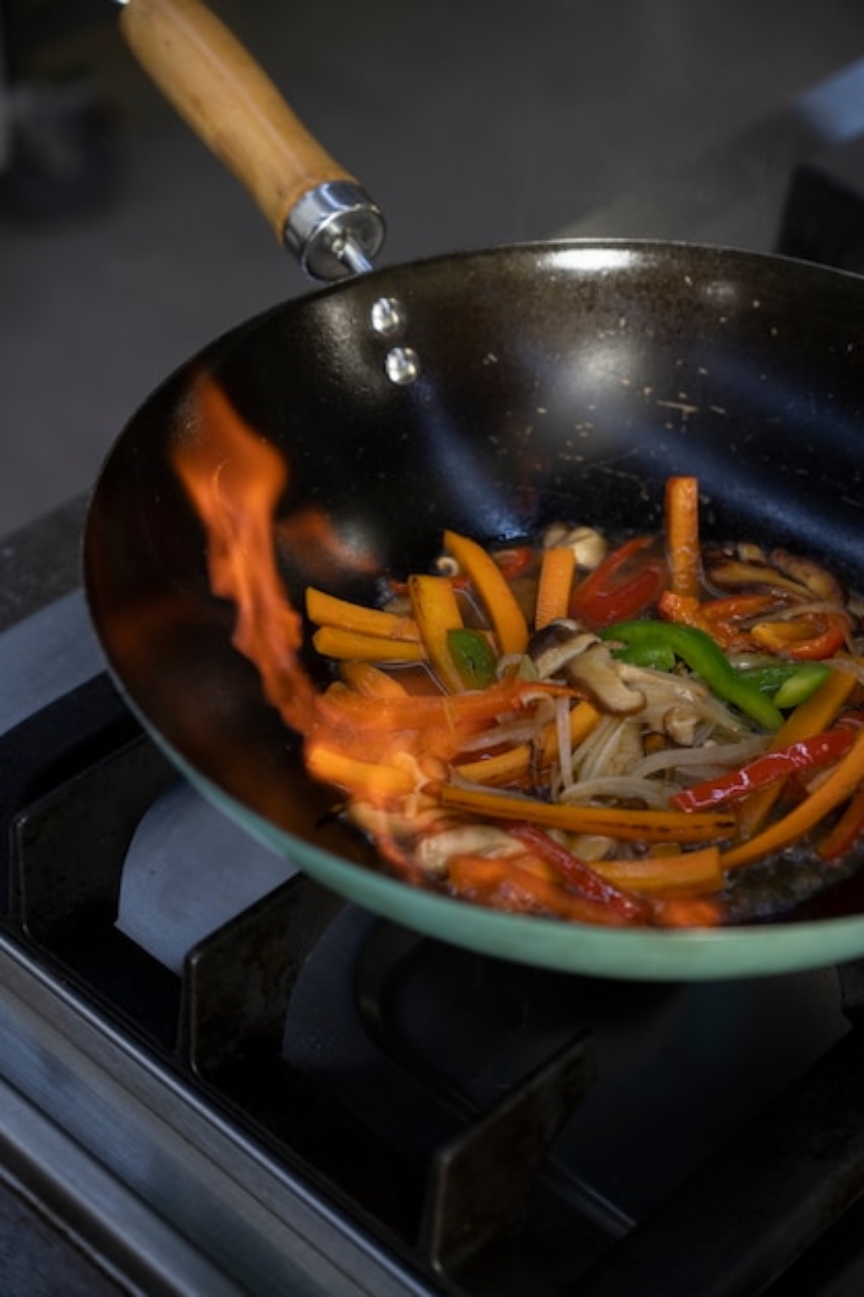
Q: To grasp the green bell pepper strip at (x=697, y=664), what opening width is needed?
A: 1 cm
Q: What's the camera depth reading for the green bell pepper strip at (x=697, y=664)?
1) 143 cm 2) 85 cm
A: 2
